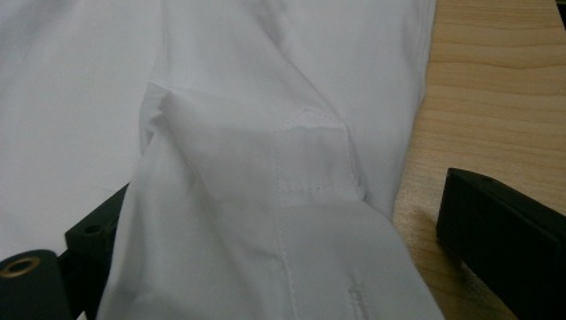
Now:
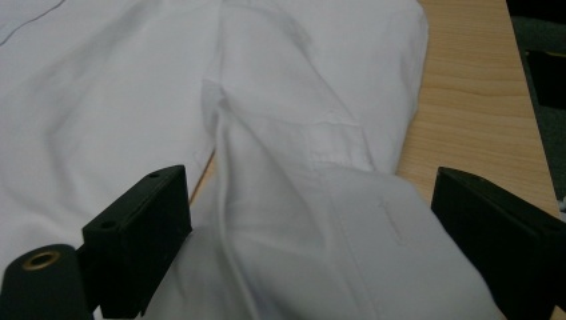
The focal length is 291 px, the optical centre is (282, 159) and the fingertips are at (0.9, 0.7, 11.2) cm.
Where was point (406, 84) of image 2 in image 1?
[409, 60]
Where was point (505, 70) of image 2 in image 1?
[541, 30]
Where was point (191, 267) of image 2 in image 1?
out of view
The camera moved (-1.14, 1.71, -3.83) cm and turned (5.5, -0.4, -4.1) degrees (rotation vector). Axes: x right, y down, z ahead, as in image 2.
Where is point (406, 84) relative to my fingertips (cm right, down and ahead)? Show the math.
In image 1: (409, 60)
Lens distortion: small
Without the rotation = (409, 60) rotated by (-5.5, 0.4, 4.1) degrees = (414, 99)
Disparity in y = 99 - 84 = 15 px
Pixels from centre = 99 - 159 = -60 px
Depth = (focal length * move down - pixels from centre * move ahead) / disparity = (291 * 1.71 - (-60) * (-3.83)) / 15 = (497.61 - 229.8) / 15 = 267.81 / 15 = 17.9 cm
Right of the camera = (x - centre x) * depth / focal length = (406 - 282) * 17.9 / 291 = 7.6 cm
Down from the camera = (y - centre y) * depth / focal length = (84 - 159) * 17.9 / 291 = -4.6 cm
Offset = (right, down, depth) - fingertips = (7.6, -4.6, 17.9) - (0.9, 0.7, 11.2) = (6.7, -5.3, 6.7) cm
Between the fingers? no
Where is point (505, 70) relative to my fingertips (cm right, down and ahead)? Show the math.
In image 1: (541, 30)
Lens distortion: small
Without the rotation = (541, 30) rotated by (-5.5, 0.4, 4.1) degrees = (543, 80)
Disparity in x = 543 - 505 = 38 px
Pixels from centre = 543 - 282 = 261 px
Depth = (focal length * move right - pixels from centre * move ahead) / disparity = (291 * (-1.14) - 261 * (-3.83)) / 38 = (-331.74 - (-999.63)) / 38 = 667.89 / 38 = 17.6 cm
Right of the camera ~ 13.6 cm
Down from the camera ~ -5.5 cm
Offset = (right, down, depth) - fingertips = (13.6, -5.5, 17.6) - (0.9, 0.7, 11.2) = (12.7, -6.2, 6.4) cm
Between the fingers? no
